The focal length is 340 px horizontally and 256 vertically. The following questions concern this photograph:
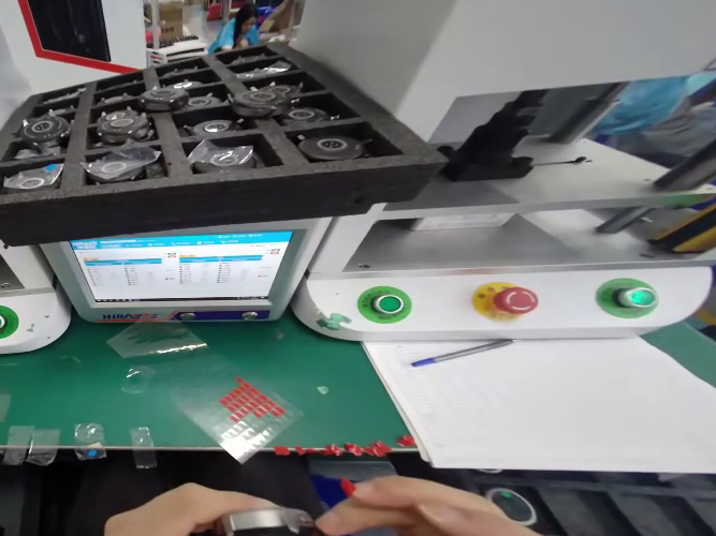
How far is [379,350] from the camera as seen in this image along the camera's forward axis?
0.51 m

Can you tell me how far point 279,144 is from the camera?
267mm

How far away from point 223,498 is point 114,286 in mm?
299

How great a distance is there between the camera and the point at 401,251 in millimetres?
552

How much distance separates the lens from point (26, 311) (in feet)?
0.99

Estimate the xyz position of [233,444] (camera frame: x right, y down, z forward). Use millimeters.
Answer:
(-100, 242, 338)

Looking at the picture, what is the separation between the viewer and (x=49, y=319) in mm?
319

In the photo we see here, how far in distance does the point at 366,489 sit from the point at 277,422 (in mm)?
253

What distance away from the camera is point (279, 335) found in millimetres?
483

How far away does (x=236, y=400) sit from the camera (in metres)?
0.38

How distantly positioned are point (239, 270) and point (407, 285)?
8.51 inches

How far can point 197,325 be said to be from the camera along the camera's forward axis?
0.43 m

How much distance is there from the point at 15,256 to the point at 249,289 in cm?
27.6

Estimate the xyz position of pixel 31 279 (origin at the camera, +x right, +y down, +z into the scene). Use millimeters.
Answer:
(-339, 6, 291)

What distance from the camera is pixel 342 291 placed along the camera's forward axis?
48.7cm

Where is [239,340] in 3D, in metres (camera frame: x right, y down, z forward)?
(-0.127, 0.124, 0.453)

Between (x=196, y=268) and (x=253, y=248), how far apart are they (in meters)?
0.07

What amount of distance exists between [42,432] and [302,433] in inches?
11.26
